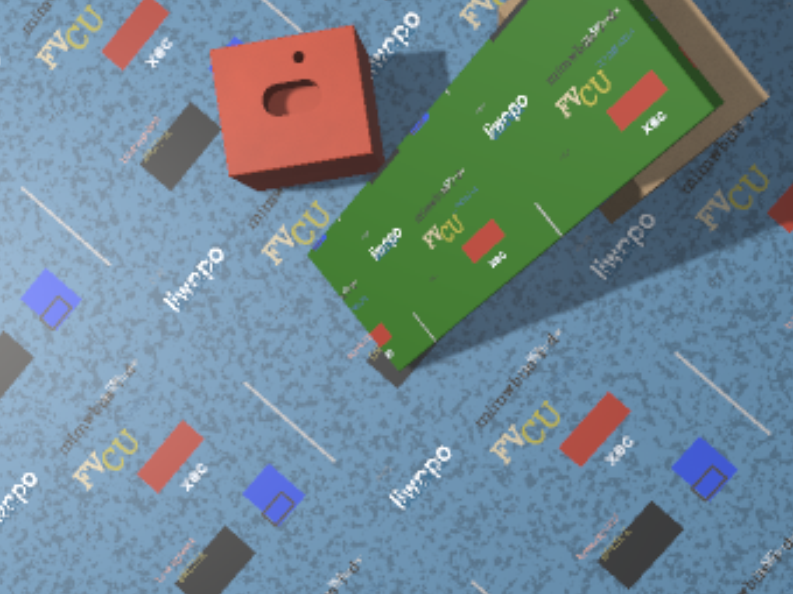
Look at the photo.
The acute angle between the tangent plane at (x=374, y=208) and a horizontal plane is 41 deg.
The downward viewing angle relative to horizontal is 83 deg.
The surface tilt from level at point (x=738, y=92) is 0 deg.
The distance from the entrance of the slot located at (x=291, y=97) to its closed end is 13 millimetres.
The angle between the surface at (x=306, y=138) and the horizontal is 0 deg.
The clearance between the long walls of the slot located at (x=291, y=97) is 17 millimetres.
